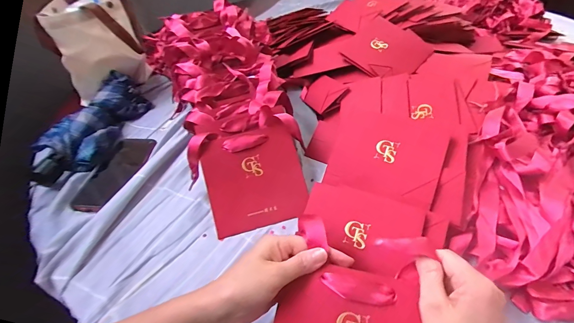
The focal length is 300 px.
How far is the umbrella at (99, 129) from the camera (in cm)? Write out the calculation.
Edge pixels: (32, 181), (137, 85)
Real size: about 26.9 cm
Apparent size = sqrt((137 - 32)^2 + (181 - 85)^2) = 142 px
Depth = focal length * real size / apparent size = 300 * 26.9 / 142 = 56.8 cm
